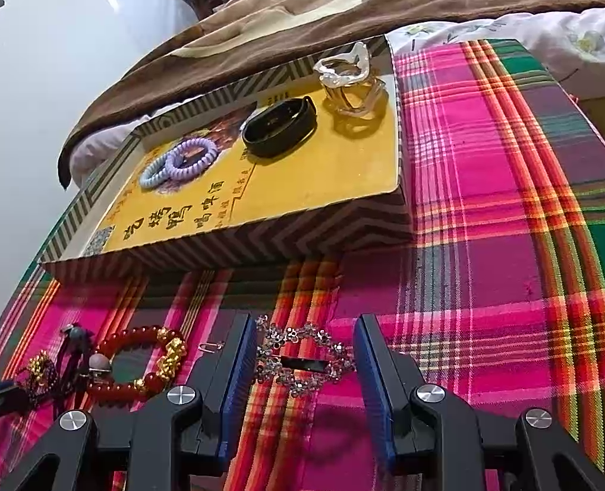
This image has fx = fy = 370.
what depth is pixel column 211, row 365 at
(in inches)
Roughly 3.7 in.
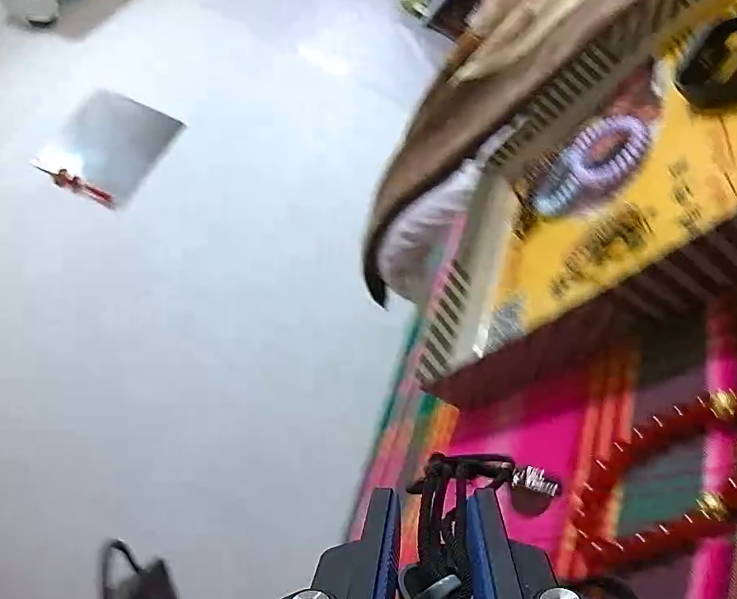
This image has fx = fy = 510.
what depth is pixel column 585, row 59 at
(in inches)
Roughly 12.3 in.
